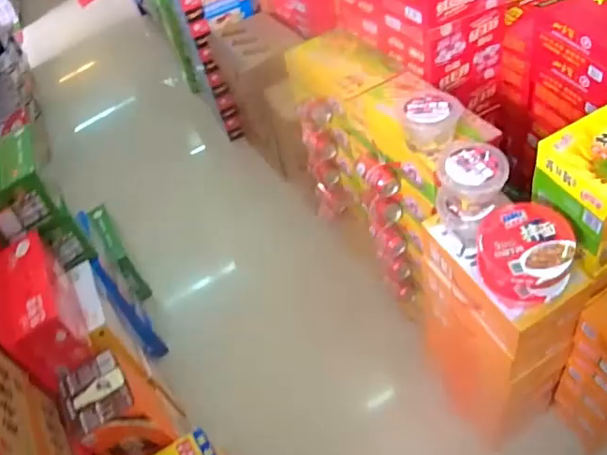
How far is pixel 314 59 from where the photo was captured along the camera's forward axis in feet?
5.359

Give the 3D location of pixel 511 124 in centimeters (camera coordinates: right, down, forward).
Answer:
(65.5, -34.0, 173.2)

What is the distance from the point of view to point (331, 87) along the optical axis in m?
1.573

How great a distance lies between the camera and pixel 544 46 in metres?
1.391

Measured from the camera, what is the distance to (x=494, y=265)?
3.501 ft

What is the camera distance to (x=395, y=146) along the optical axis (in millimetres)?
1418

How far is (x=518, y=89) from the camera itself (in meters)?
1.605

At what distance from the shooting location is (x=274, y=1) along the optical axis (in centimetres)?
240.1

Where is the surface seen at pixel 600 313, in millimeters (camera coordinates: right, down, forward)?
(682, 186, 1188)

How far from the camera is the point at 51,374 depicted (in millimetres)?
1246

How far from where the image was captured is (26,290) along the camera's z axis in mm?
1296

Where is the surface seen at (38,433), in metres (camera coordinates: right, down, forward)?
(-0.565, 0.416, 1.060)
